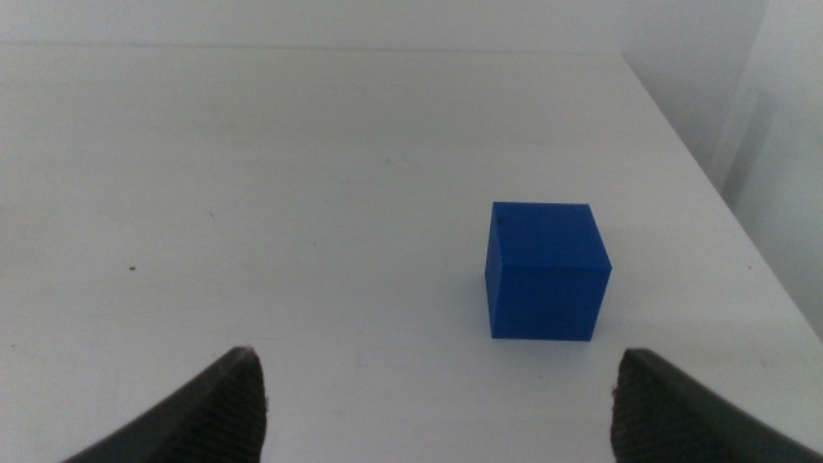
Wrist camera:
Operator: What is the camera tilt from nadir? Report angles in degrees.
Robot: Roughly 51°
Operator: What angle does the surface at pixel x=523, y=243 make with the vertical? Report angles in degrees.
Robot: Roughly 89°
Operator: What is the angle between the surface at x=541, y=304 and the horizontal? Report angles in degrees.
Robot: Roughly 87°
